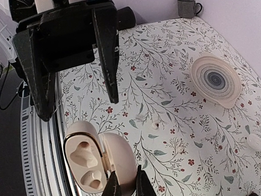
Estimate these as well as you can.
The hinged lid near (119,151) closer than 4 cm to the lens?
No
